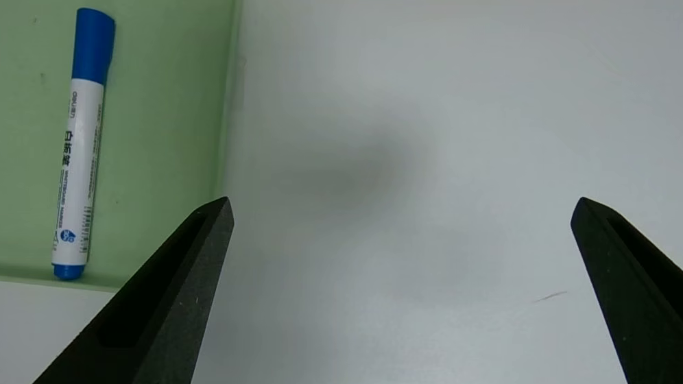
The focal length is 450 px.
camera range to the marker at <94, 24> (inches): 9
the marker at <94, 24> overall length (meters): 0.15
